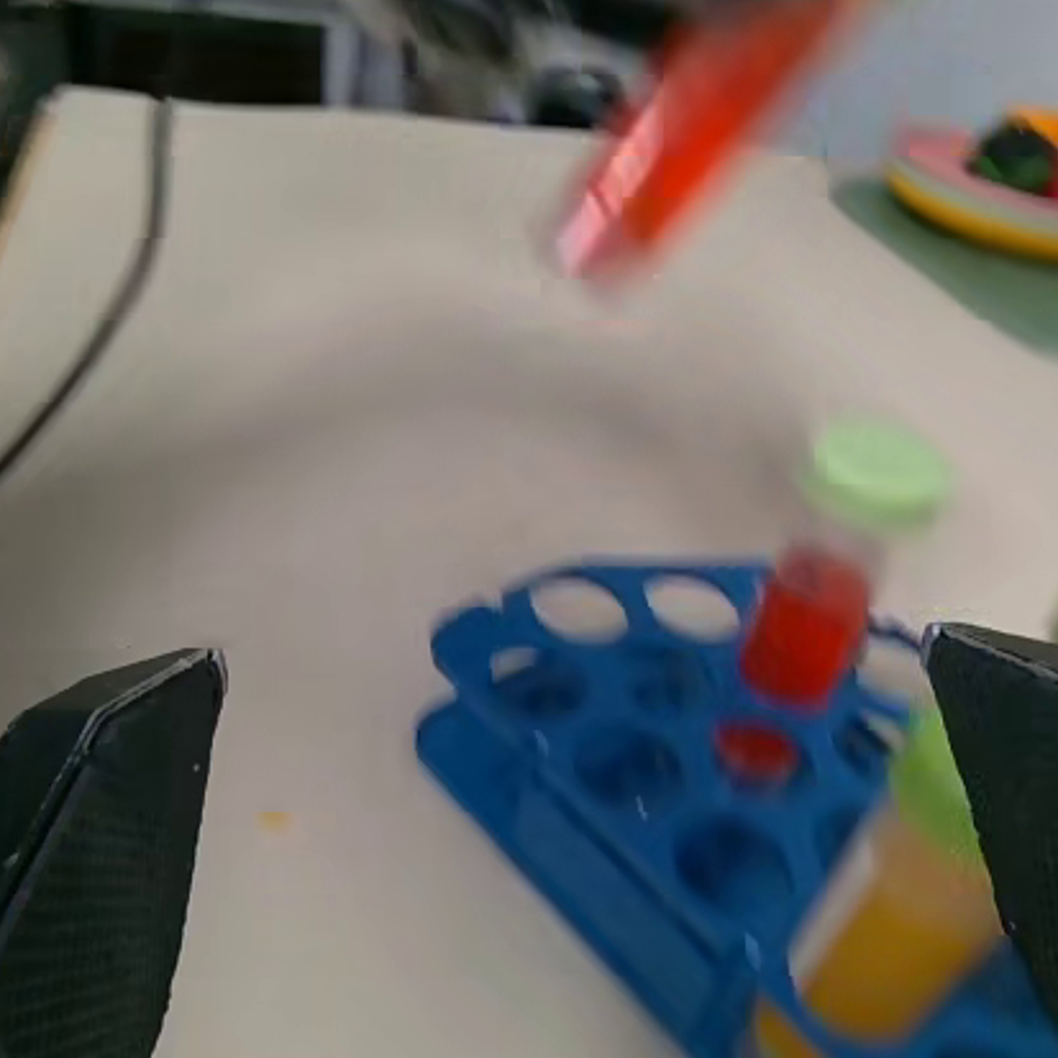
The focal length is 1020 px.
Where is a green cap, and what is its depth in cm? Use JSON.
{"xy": [877, 477], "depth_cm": 23.1}
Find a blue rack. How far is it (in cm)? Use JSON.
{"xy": [577, 746], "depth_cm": 25.7}
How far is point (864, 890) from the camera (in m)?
0.185
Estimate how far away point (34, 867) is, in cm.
6.1
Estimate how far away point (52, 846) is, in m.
0.063
